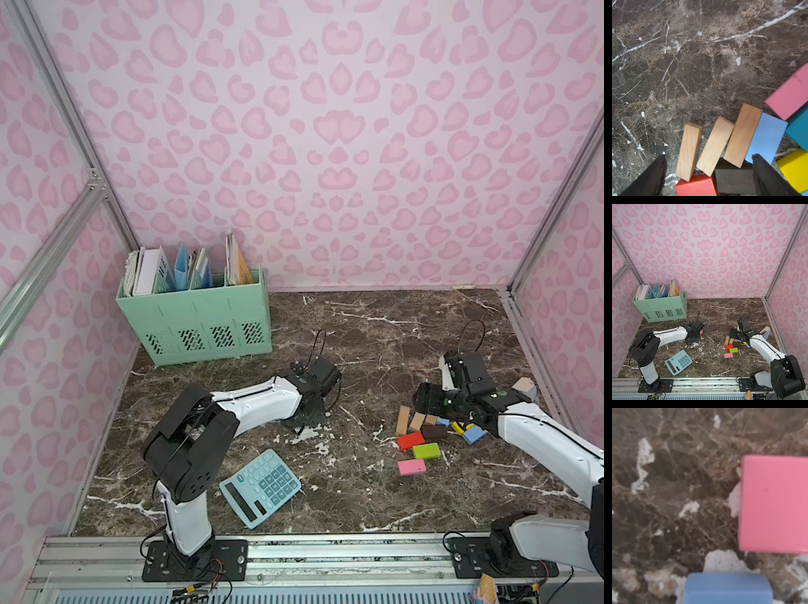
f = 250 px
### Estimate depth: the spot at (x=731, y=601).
78 millimeters

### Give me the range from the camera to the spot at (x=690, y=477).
93 millimeters

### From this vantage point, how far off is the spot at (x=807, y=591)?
95 millimeters

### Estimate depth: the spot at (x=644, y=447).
93 millimeters

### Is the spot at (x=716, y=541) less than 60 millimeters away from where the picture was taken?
Nope

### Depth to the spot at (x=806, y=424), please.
87 millimeters

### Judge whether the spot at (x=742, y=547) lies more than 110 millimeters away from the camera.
Nope

